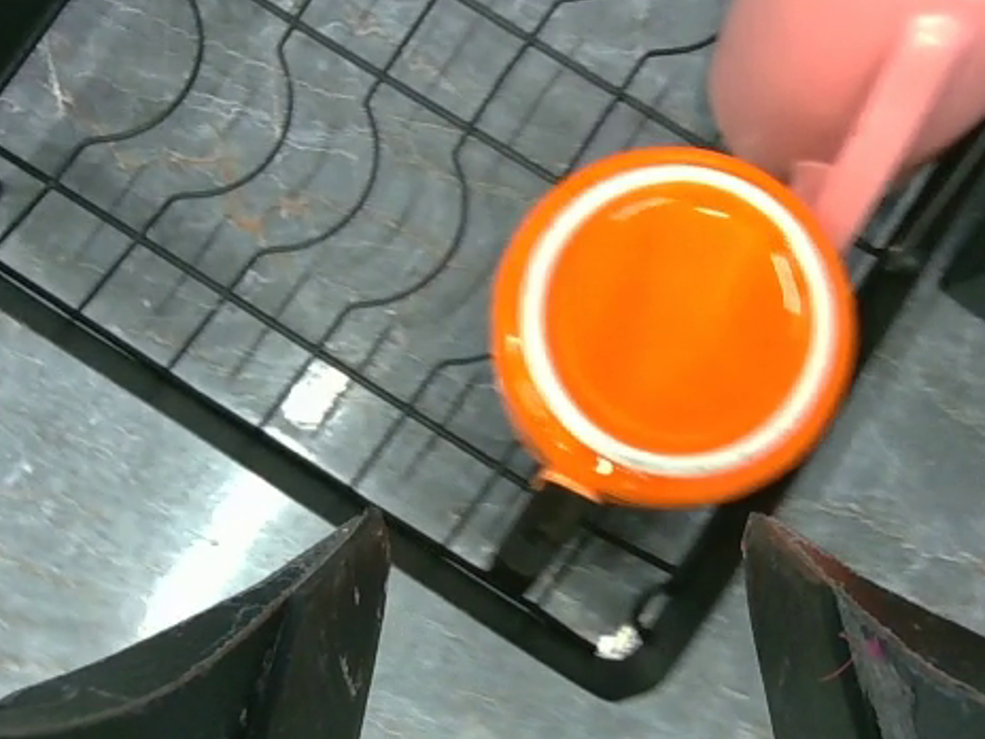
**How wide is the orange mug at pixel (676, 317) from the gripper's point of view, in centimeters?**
8.2

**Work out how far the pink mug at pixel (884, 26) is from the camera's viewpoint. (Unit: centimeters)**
18.0

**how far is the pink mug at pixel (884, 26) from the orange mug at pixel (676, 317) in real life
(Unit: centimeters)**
7.7

